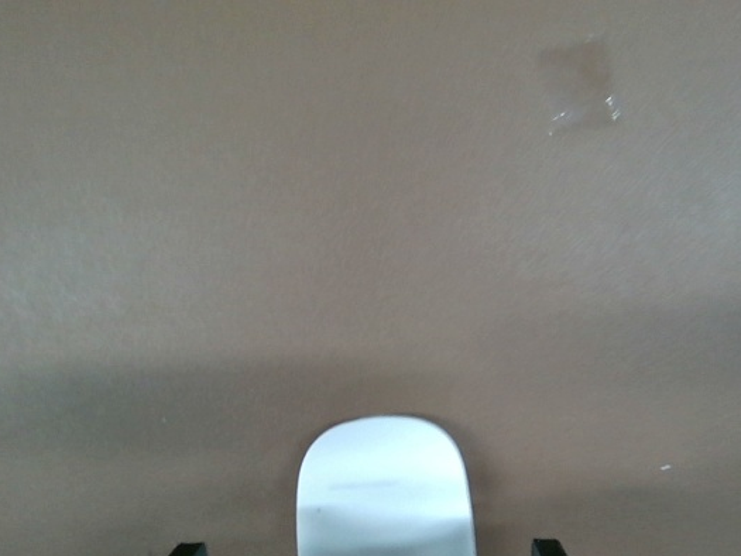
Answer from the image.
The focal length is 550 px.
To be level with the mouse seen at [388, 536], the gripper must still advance 1.6 cm.
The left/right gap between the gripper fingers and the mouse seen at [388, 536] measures 0.4 cm right.
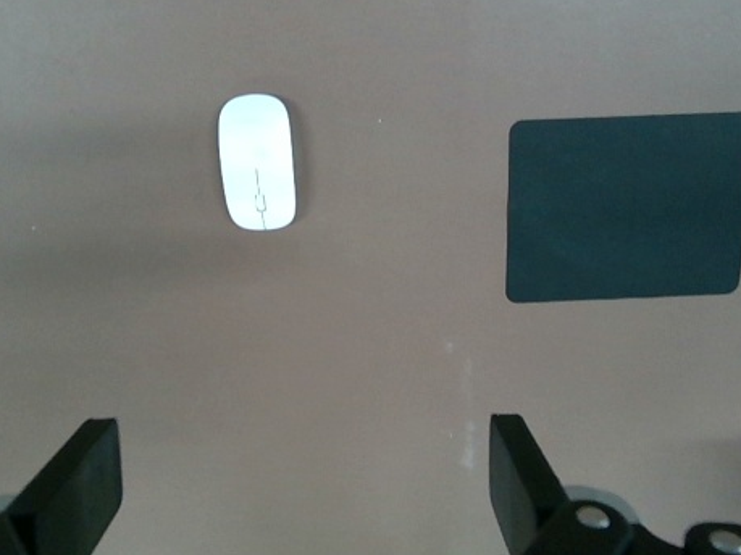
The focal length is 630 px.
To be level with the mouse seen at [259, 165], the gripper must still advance 35.4 cm.
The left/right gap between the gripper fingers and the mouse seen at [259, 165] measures 6.2 cm left.
